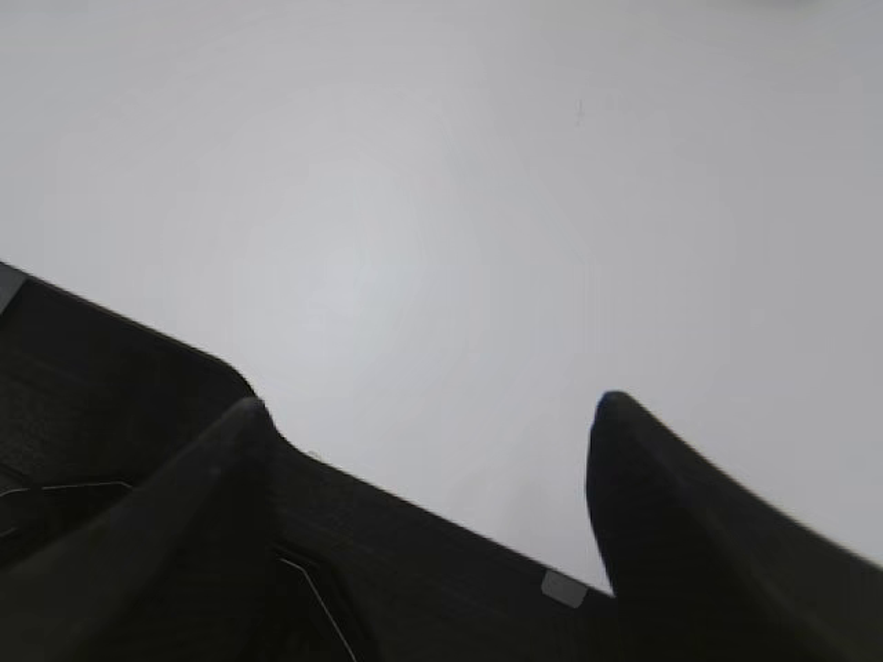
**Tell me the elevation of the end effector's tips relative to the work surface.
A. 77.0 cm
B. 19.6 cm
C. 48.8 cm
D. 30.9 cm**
B.

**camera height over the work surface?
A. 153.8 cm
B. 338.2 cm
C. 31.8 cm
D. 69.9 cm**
C.

